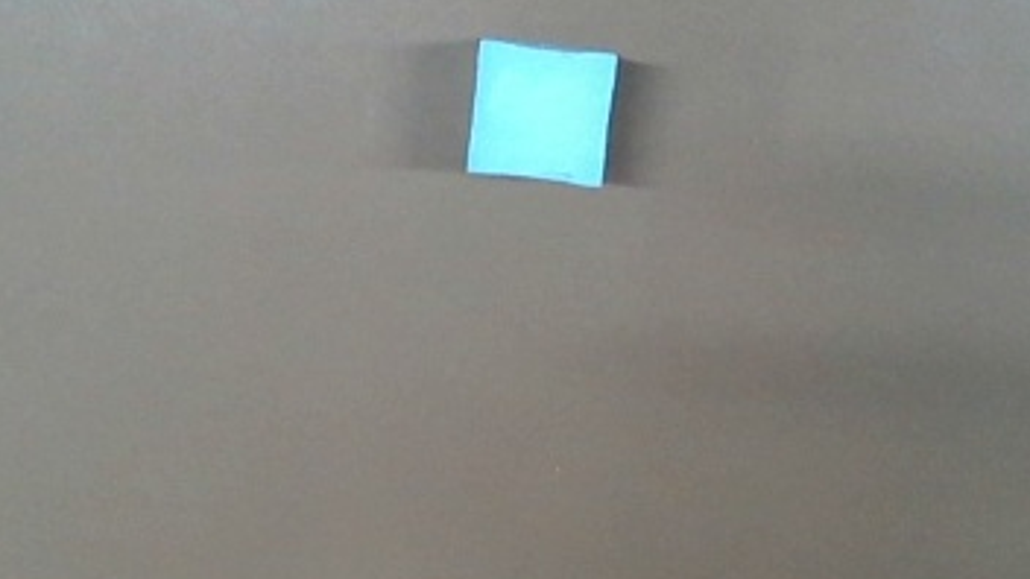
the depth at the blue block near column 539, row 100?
About 501 mm
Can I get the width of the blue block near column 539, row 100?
About 60 mm
